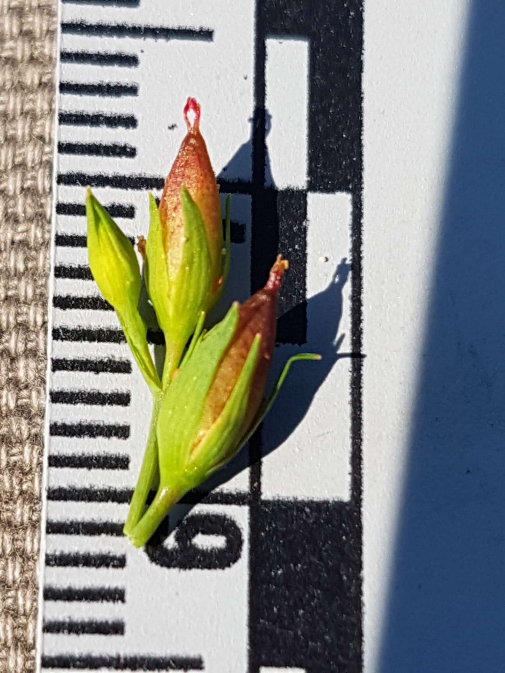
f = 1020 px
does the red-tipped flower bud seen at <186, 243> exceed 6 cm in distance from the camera No
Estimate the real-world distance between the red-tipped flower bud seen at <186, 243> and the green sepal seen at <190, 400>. Somewhere around 0.5 cm.
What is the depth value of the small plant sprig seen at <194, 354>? That's 3.2 cm.
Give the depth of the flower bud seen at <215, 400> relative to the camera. It's about 3.1 cm away.
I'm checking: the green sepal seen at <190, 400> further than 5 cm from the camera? No
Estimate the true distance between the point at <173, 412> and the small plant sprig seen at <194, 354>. Roughly 0.2 cm.
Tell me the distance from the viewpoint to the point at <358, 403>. Looks like 3.6 cm.
